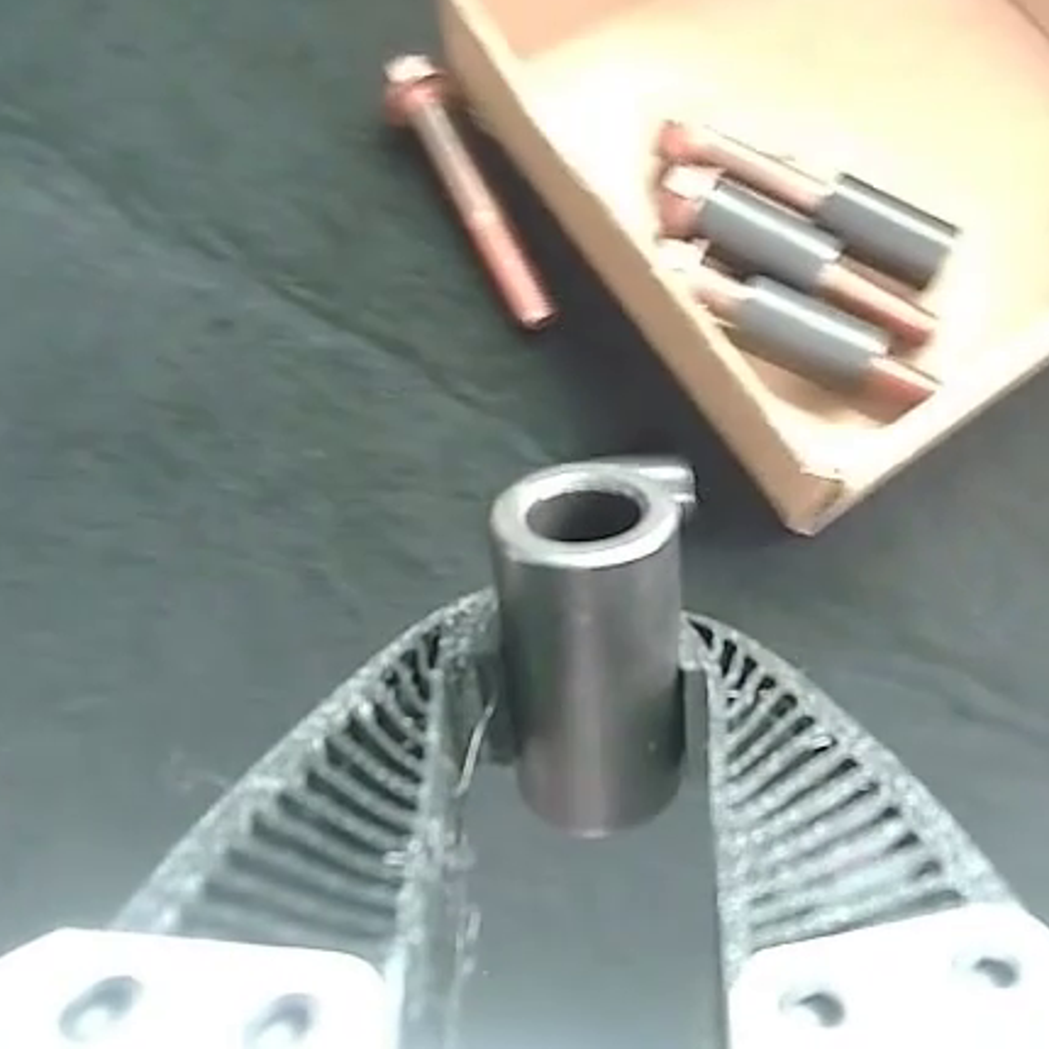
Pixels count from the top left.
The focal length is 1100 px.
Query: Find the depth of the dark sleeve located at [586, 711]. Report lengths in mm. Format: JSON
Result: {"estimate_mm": 120}
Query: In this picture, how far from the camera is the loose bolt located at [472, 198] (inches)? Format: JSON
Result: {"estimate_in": 11.8}
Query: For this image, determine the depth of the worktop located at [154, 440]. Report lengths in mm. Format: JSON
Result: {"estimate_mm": 278}
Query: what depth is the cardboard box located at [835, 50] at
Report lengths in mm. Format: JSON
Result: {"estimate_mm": 335}
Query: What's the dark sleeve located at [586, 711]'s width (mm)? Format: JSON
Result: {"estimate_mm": 20}
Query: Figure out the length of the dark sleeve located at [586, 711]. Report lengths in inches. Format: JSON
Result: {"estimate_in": 1.7}
